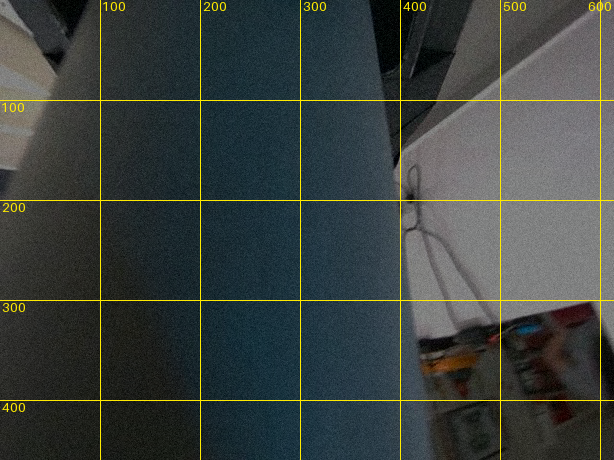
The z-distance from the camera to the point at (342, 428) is 0.039 meters.
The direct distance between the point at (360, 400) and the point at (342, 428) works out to 0.003 meters.
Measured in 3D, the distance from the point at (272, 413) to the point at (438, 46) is 0.060 meters.
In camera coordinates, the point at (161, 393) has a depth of 0.038 meters.
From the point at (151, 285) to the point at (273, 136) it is 0.024 meters.
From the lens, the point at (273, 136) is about 0.050 meters away.
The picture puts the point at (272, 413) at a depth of 0.038 meters.
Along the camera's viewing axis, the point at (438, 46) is 0.063 meters out.
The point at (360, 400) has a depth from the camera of 0.041 meters.
